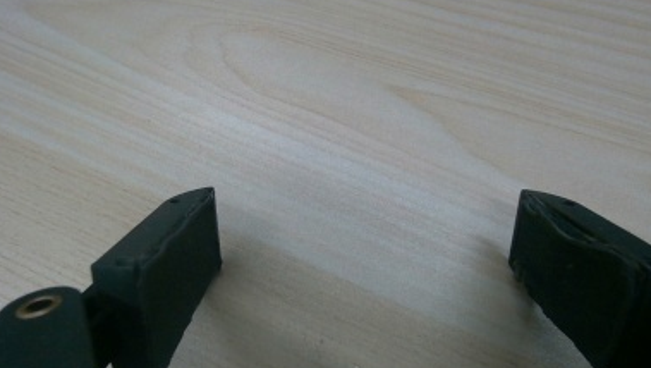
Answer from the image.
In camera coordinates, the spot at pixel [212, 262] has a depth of 3.7 in.
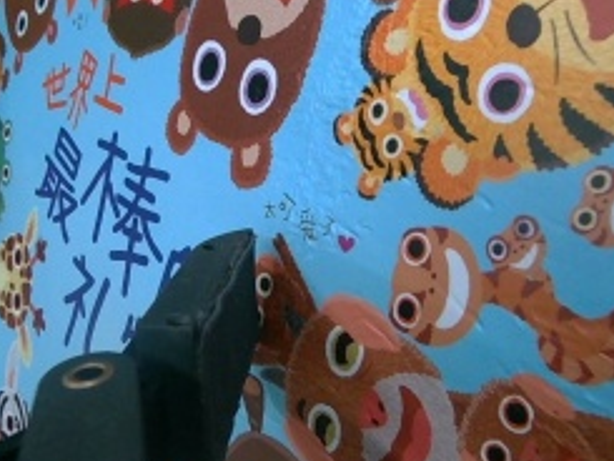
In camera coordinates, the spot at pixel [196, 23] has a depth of 4.5 in.
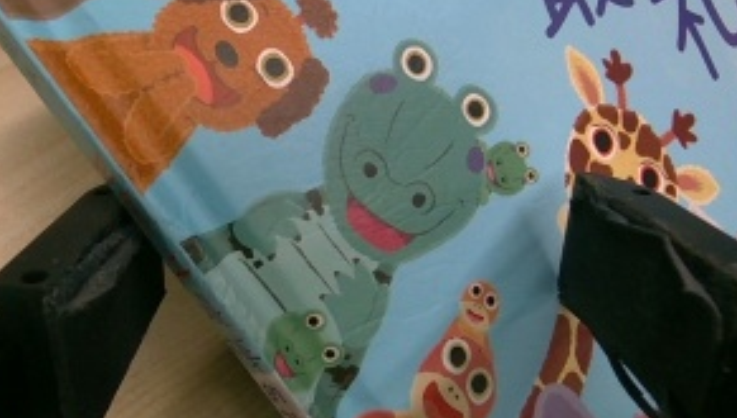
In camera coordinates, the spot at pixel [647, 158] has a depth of 4.5 in.
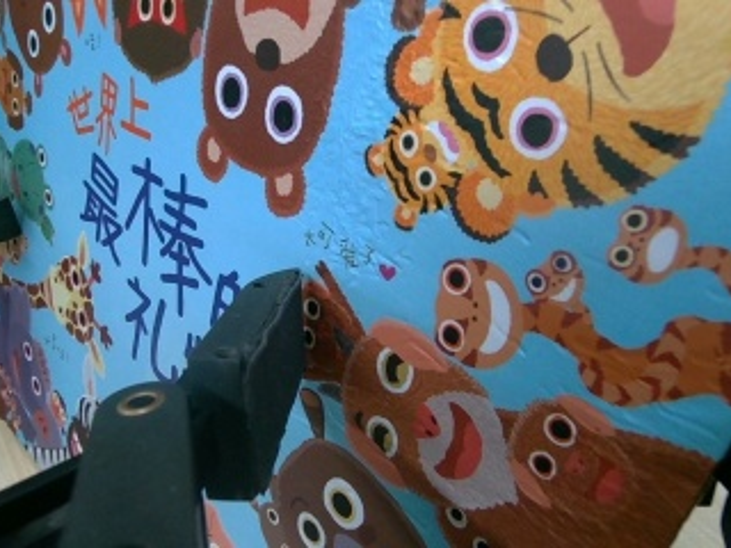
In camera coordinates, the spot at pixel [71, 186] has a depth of 6.8 in.
